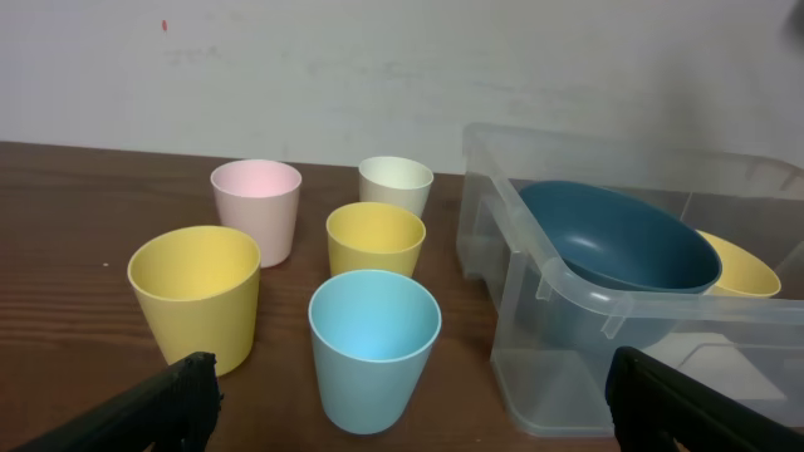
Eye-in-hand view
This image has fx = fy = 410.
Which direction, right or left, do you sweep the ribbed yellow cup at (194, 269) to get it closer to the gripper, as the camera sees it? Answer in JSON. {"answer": "right"}
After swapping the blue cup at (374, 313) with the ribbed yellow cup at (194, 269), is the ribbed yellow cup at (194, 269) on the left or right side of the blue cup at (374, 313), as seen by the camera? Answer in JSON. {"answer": "right"}
